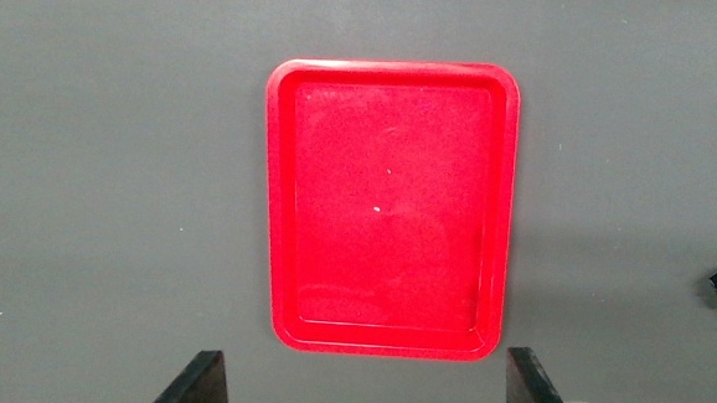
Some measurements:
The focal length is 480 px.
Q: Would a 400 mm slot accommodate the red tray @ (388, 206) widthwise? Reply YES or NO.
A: YES
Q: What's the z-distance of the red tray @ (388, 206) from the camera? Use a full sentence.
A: The depth of the red tray @ (388, 206) is 55.0 cm.
